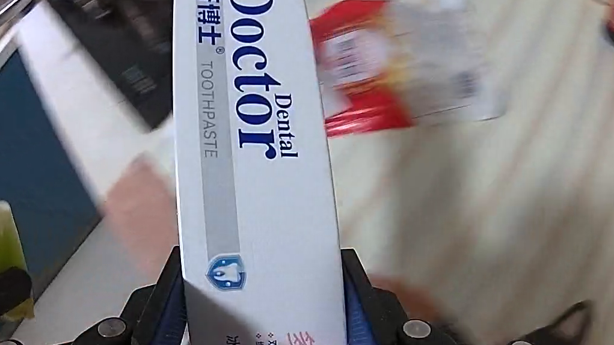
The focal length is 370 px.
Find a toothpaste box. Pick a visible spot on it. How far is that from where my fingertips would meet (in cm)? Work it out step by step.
Where the fingertips would meet: at (266, 262), depth ≈ 12.9 cm
Toothpaste box: at (253, 128), depth ≈ 10.9 cm
Forward = object depth - fingertip depth = 10.9 - 12.9 = -2.0 cm
Right of the fingertips ≈ -0.4 cm
Down from the fingertips ≈ -4.6 cm
Straight-line distance = sqrt(forward^2 + right^2 + down^2) = sqrt((-2.0)^2 + (-0.4)^2 + (-4.6)^2) = 5.0 cm
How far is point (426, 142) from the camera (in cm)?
28.7
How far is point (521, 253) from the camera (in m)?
0.222
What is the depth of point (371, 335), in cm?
7.4
